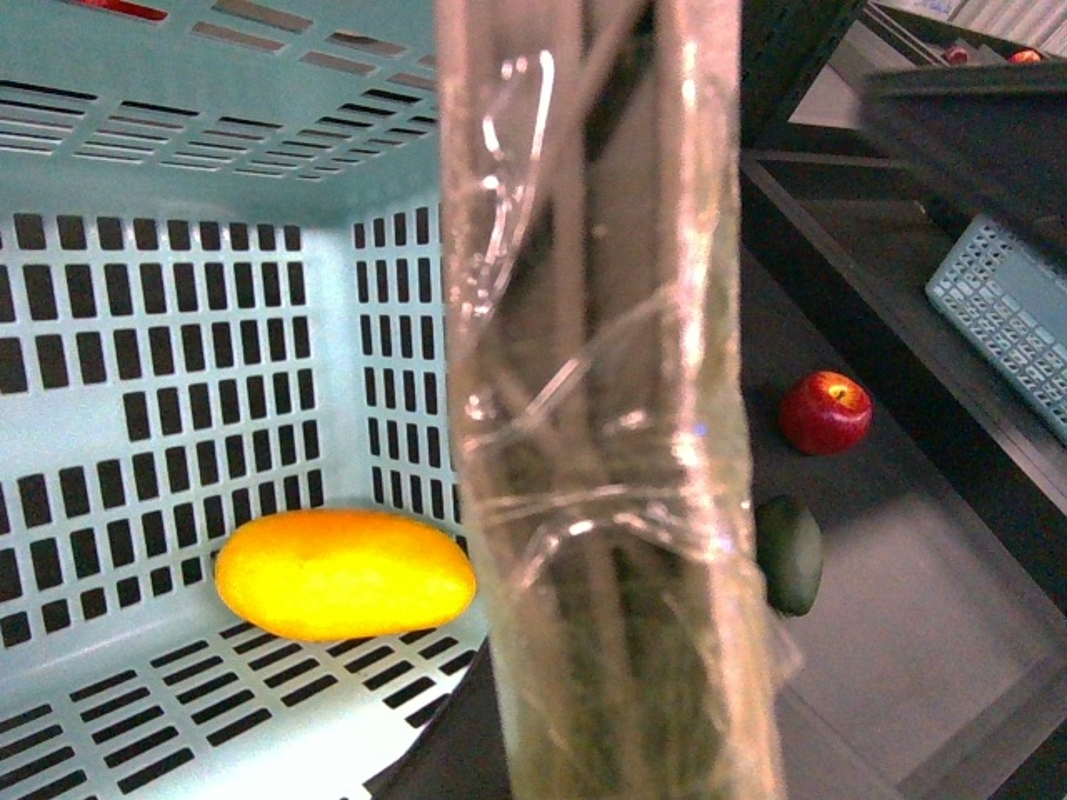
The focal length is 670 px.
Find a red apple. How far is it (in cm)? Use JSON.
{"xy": [824, 415], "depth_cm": 64.7}
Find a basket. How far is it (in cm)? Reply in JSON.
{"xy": [224, 342], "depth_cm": 30.0}
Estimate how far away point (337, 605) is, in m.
0.283
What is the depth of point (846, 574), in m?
0.602
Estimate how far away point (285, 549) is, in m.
0.289
